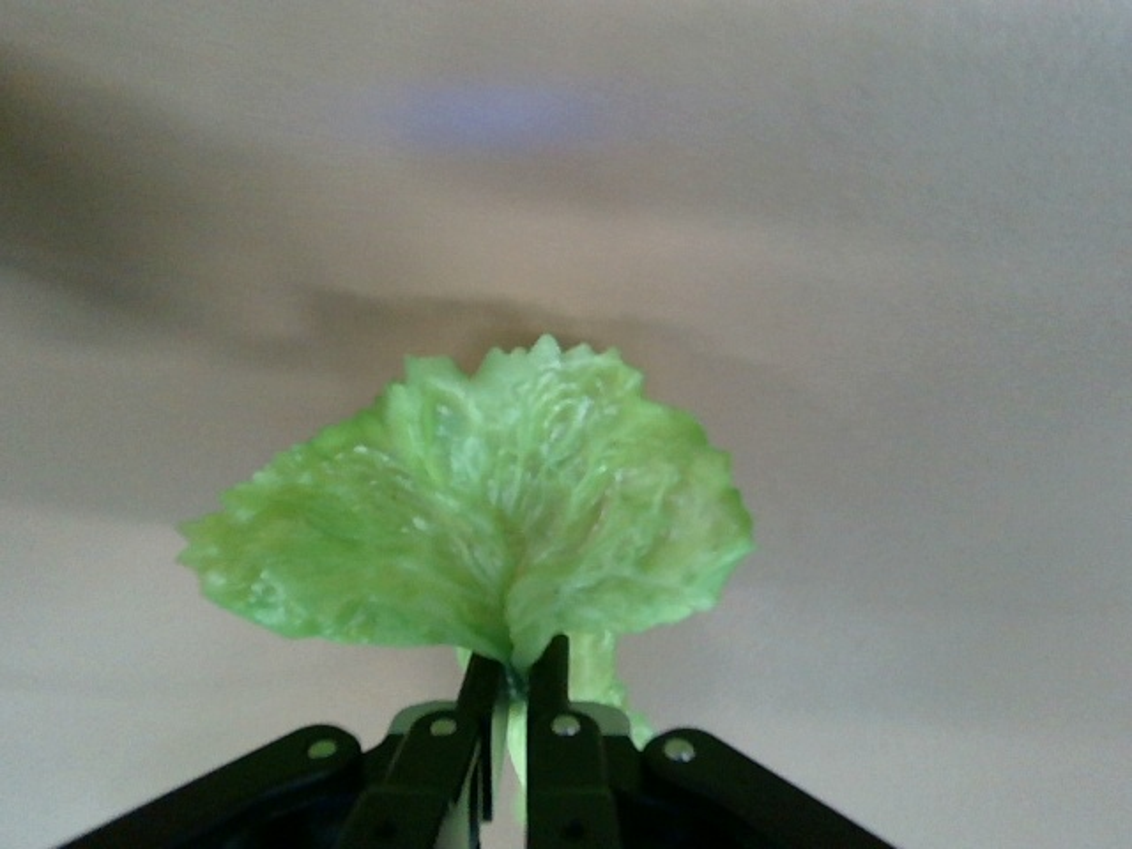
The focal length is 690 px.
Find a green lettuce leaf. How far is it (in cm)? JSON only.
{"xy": [478, 522], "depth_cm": 13.0}
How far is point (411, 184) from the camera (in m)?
0.128
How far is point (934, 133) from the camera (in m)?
0.122
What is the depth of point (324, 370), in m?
0.151
